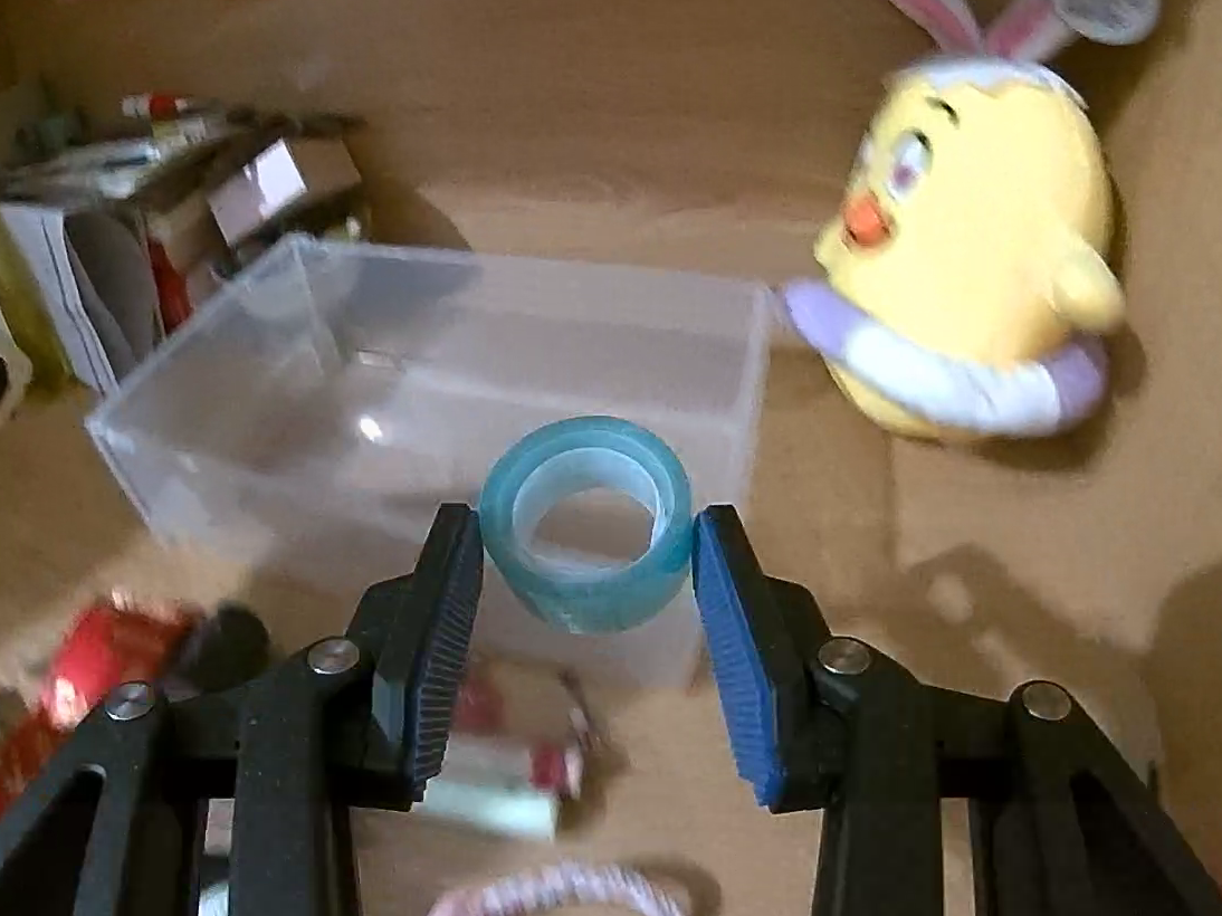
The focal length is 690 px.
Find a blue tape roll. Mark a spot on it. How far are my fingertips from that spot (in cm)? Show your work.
Where the fingertips would meet: at (586, 545), depth ≈ 12.9 cm
Blue tape roll: at (588, 587), depth ≈ 11.4 cm
Forward = object depth − fingertip depth = 11.4 − 12.9 = -1.5 cm
Right of the fingertips ≈ 0.0 cm
Down from the fingertips ≈ 0.3 cm
Distance = √(forward² + right² + down²) = √((-1.5)² + 0.0² + 0.3²) = 1.5 cm
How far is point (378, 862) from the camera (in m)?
0.170
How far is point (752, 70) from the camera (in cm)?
35.0
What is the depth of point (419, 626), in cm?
8.0
